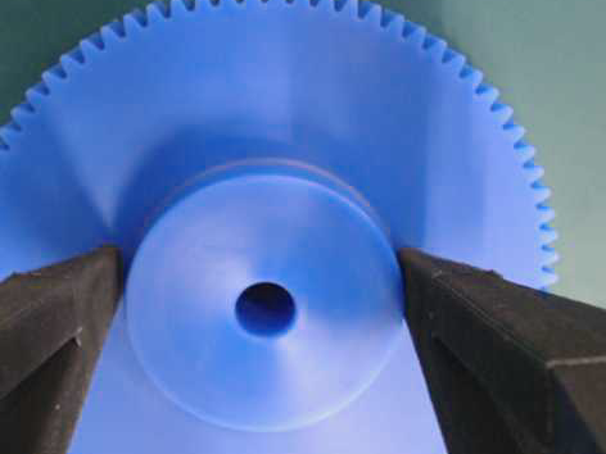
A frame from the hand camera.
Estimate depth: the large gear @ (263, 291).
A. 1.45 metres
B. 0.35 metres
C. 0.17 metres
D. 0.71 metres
C
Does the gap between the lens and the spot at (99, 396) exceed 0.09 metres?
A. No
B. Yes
B
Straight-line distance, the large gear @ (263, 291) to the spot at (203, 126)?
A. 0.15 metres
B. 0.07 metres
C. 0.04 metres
C
